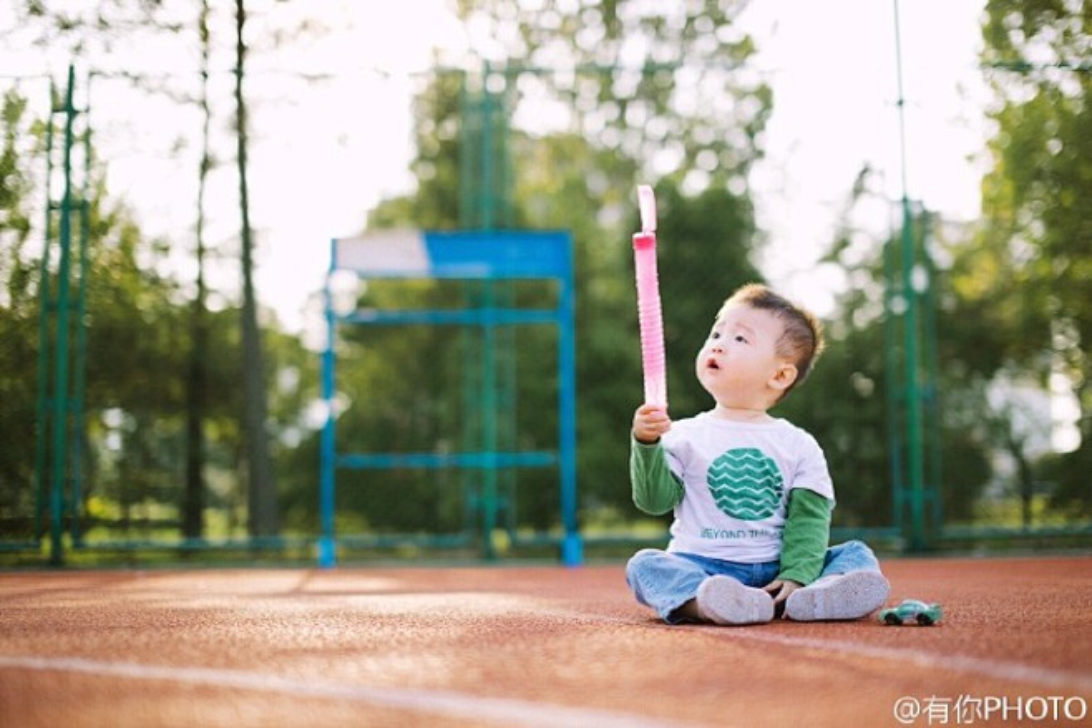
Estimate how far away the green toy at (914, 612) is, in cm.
257.9
